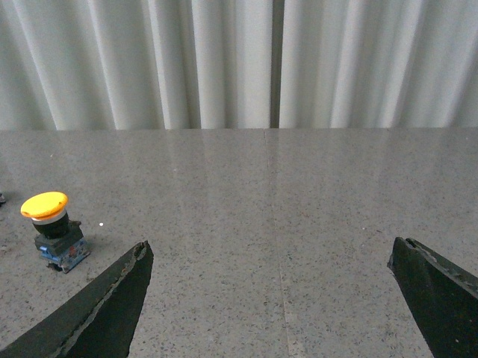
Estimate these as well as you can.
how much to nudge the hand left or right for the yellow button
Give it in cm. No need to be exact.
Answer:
19 cm left
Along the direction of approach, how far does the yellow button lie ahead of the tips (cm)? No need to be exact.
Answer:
around 15 cm
